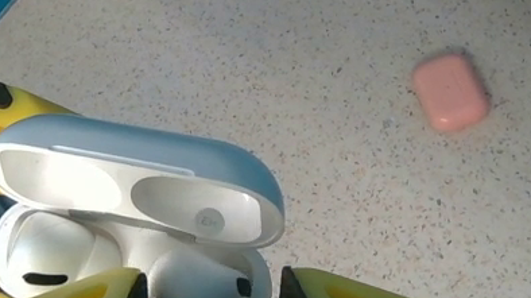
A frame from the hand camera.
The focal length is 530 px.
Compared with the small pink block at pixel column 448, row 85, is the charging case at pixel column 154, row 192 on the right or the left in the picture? left
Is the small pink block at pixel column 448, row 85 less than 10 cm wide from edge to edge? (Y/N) Y.
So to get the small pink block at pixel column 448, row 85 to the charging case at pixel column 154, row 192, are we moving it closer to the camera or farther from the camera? closer
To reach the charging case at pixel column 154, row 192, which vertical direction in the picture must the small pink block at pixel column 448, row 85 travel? down
